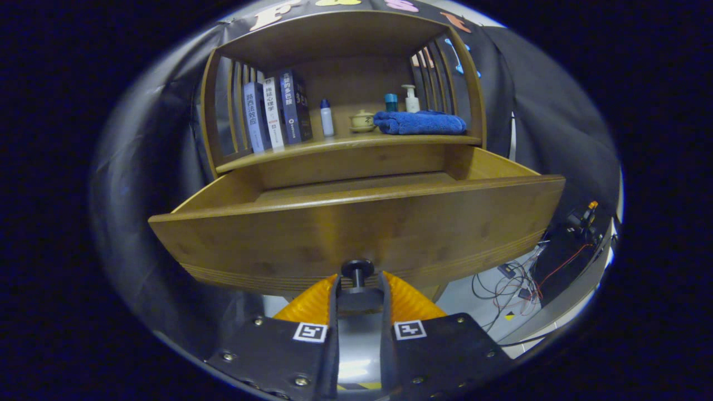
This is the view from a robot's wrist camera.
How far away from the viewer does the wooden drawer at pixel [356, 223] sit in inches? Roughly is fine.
The wooden drawer at pixel [356, 223] sits about 5in away.

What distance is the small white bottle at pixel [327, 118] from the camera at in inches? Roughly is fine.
I'd say 18in.

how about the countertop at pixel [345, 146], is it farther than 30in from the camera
no

